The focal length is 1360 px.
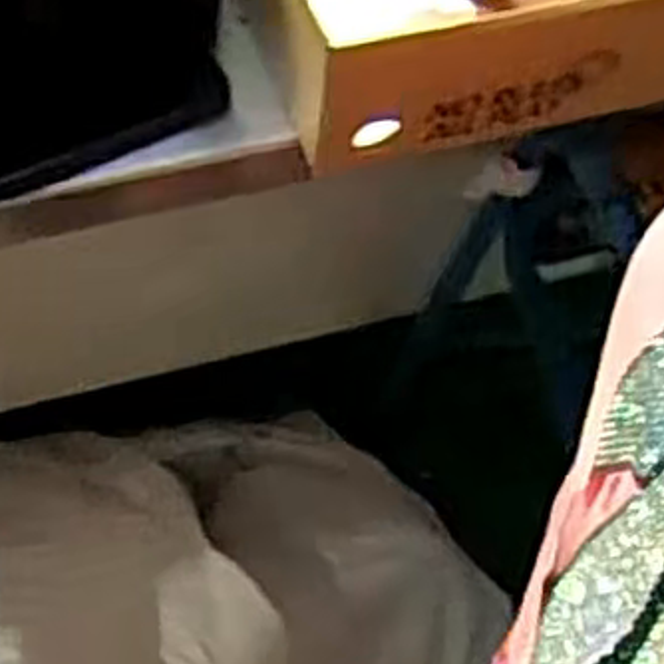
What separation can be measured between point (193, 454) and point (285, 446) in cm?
9.1

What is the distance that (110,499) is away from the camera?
1239 mm

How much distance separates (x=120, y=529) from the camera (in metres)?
1.205

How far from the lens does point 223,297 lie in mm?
1160

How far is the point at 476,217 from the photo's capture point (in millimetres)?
1055

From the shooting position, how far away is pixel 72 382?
1.223 meters

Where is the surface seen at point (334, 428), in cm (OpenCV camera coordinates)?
(0.2, 9.5, 135.6)

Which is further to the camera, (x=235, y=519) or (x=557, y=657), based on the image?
(x=235, y=519)

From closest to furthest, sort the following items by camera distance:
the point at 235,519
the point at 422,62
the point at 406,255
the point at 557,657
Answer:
the point at 557,657, the point at 422,62, the point at 406,255, the point at 235,519

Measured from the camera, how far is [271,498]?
129.4 cm

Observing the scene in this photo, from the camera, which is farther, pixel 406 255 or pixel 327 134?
pixel 406 255

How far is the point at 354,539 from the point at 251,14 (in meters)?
0.617

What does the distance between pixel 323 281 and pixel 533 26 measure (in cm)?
53.1

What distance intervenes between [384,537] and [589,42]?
67.0 cm

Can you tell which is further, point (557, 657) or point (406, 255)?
point (406, 255)

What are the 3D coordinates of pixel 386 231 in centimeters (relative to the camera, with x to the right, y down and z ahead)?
(4.2, -7.9, 107.0)

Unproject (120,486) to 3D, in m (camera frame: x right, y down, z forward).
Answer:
(-0.197, 0.143, 1.260)

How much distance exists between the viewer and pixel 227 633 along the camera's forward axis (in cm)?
118.6

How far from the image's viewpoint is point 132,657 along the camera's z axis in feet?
3.776

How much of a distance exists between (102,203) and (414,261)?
18.73 inches

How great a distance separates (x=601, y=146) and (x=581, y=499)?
0.638 meters

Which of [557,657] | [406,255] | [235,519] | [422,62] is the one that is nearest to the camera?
[557,657]

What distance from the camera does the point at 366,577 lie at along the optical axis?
4.018 ft
